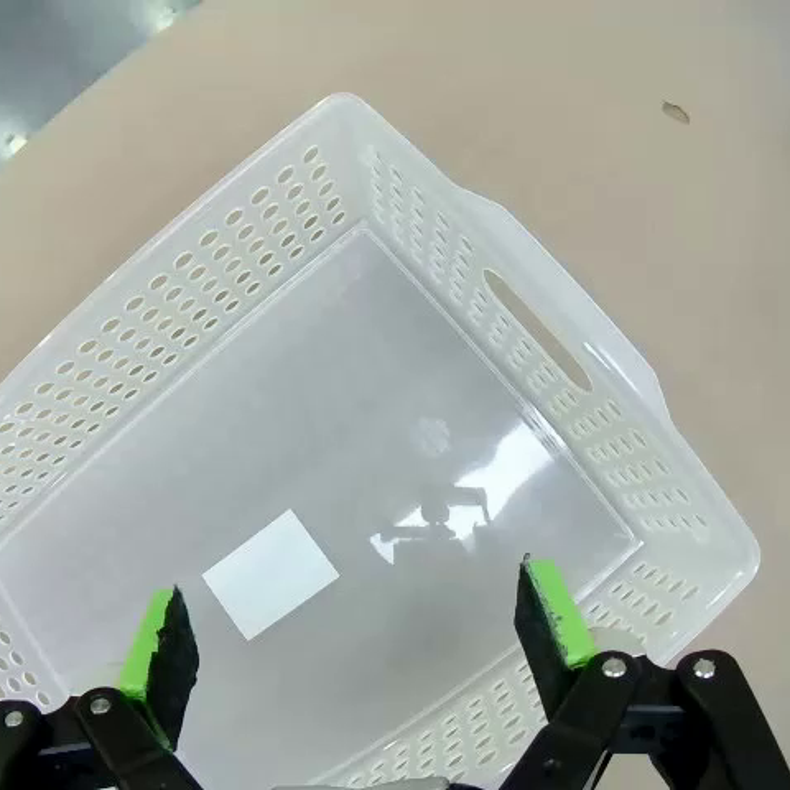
The white square label at pixel (269, 573) has a width of 3.5 cm.
The photo places the white square label at pixel (269, 573) at a depth of 24.5 cm.
